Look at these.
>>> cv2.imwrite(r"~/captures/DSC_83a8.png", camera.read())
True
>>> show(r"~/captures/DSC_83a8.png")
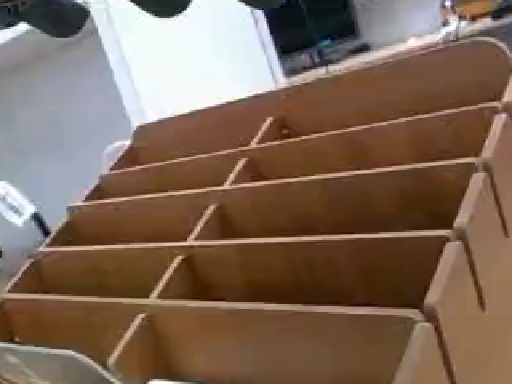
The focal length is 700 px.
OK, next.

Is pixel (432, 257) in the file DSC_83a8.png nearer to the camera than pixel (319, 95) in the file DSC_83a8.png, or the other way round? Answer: pixel (432, 257) in the file DSC_83a8.png
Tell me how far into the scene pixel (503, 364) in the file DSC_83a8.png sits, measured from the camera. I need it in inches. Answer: 7.7 in
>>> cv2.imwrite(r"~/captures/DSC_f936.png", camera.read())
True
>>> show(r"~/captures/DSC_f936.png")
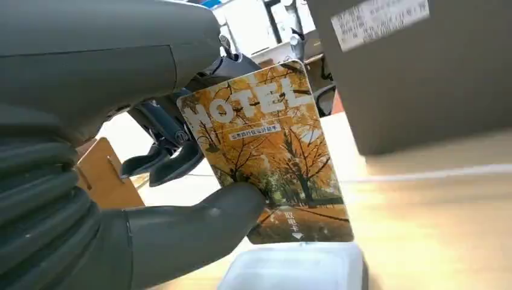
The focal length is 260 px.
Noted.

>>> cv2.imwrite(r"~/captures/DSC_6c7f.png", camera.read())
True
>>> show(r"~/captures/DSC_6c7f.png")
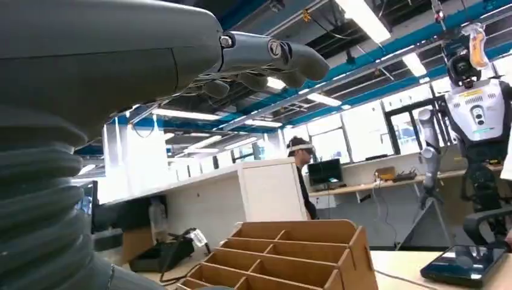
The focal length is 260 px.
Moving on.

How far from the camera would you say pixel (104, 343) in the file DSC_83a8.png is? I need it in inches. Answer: 10.1 in
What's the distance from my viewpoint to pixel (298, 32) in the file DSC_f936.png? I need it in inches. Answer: 73.1 in
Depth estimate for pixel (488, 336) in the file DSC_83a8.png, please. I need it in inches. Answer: 7.5 in
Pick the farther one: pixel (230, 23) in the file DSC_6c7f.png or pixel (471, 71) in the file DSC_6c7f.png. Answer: pixel (230, 23) in the file DSC_6c7f.png
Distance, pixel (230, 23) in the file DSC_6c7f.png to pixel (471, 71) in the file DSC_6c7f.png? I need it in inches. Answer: 83.6 in
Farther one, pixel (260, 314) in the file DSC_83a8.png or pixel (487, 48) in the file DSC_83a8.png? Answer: pixel (487, 48) in the file DSC_83a8.png
